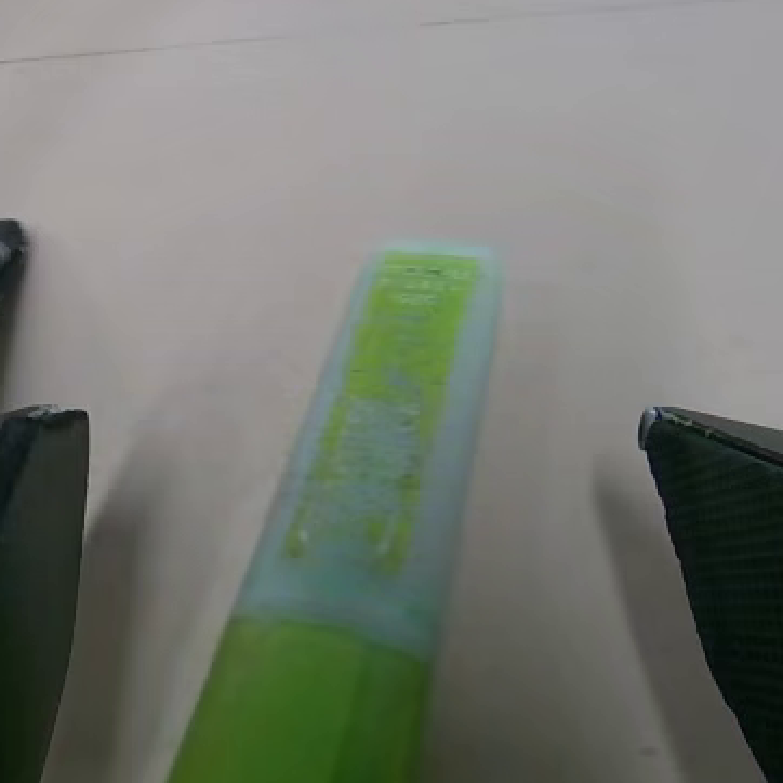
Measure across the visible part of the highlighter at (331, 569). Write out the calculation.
True size ~ 2.2 cm
Opposite edges: (260, 542), (442, 611)
Apparent size = sqrt((442 - 260)**2 + (611 - 542)**2) = 195 px
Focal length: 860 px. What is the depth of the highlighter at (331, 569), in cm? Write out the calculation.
Distance = focal length * true size / apparent size = 860 * 2.2 / 195 = 9.7 cm
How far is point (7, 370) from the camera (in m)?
0.14
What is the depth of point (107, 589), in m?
0.11
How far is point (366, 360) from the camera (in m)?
0.12
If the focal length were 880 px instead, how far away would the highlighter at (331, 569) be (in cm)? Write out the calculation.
Distance = focal length * true size / apparent size = 880 * 2.2 / 195 = 9.9 cm
